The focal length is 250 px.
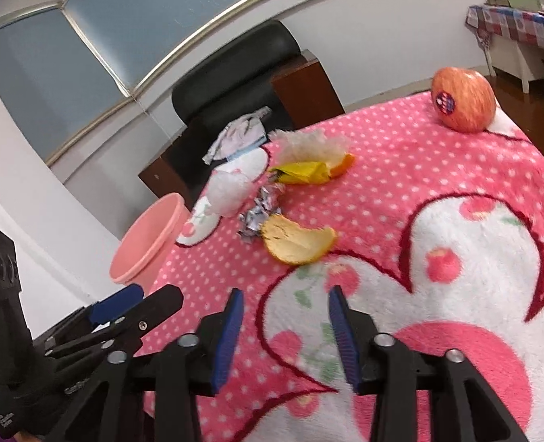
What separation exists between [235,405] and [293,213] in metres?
0.204

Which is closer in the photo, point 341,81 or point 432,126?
point 432,126

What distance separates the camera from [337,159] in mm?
266

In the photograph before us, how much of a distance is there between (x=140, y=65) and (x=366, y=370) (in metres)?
1.937

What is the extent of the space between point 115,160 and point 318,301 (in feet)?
5.042

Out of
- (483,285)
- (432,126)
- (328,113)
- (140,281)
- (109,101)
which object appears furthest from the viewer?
(109,101)

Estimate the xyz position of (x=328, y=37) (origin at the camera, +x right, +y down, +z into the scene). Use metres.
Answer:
(0.310, -1.080, 1.136)

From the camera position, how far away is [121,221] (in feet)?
4.070

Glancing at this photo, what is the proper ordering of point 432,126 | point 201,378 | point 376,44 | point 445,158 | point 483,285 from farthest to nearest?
point 376,44 > point 432,126 > point 445,158 > point 483,285 > point 201,378

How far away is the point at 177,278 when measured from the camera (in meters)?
0.322

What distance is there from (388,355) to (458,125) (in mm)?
260

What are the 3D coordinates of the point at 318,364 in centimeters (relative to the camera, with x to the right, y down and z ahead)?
(3.1, 9.7, 14.7)

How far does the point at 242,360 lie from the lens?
18.0 centimetres

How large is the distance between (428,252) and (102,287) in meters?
1.129

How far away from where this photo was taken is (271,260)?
24.7 cm

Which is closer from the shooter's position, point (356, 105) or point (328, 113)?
point (328, 113)

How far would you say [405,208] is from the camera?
19.8cm

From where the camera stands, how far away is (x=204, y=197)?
442mm

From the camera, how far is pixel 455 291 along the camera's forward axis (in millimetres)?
125

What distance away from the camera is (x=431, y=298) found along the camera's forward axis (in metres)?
0.133

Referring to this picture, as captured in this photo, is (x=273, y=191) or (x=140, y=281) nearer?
(x=273, y=191)

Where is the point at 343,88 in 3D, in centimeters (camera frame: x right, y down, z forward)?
(44.3, -84.3, 136.8)

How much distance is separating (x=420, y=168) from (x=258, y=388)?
248 millimetres
